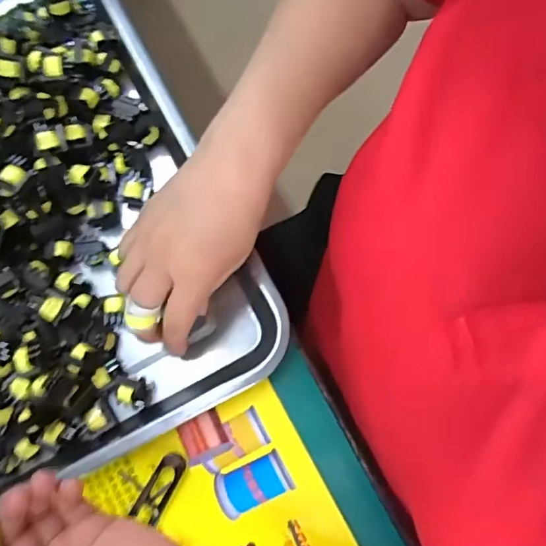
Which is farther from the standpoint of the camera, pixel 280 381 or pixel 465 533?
pixel 280 381

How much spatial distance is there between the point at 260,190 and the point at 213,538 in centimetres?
23.9

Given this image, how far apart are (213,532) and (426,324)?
217mm

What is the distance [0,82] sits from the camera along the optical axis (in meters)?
0.371

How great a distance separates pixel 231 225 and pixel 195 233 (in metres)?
0.023

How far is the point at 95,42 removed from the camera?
410mm

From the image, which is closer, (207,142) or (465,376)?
(465,376)

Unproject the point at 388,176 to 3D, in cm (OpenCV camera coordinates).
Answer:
(5.7, -4.8, 25.4)

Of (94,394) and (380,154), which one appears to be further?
(94,394)

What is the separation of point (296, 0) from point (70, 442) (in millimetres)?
331

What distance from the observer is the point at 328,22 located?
33.8 centimetres

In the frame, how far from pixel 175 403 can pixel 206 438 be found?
0.113 ft

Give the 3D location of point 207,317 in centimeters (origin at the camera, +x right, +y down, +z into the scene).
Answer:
(-5.0, 3.4, 36.7)

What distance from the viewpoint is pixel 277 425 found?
1.150 ft

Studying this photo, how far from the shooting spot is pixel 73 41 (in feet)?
1.296

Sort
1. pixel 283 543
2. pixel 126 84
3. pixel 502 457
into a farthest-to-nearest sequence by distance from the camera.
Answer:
pixel 126 84
pixel 283 543
pixel 502 457

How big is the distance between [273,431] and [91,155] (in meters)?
0.250

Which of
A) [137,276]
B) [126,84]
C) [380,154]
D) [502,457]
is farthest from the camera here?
[126,84]

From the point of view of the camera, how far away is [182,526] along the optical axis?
336mm

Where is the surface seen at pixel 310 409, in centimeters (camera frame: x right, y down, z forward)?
(2.6, 9.8, 35.4)

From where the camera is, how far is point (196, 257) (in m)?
0.299

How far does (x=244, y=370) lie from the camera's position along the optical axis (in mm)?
349

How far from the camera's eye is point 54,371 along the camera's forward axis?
1.051 feet
